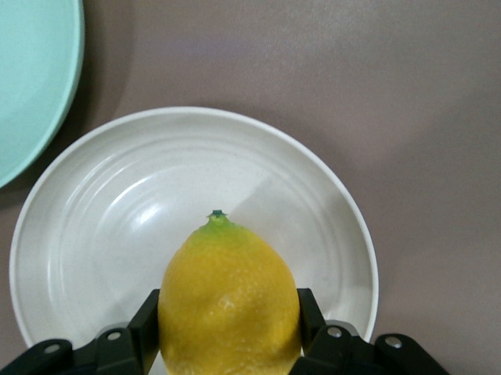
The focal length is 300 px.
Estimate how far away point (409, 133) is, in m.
0.15
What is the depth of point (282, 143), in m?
0.15
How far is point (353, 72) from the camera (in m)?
0.15
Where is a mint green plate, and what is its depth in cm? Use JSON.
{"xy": [42, 30], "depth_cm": 15.4}
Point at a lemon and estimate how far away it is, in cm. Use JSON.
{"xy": [228, 301], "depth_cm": 10.8}
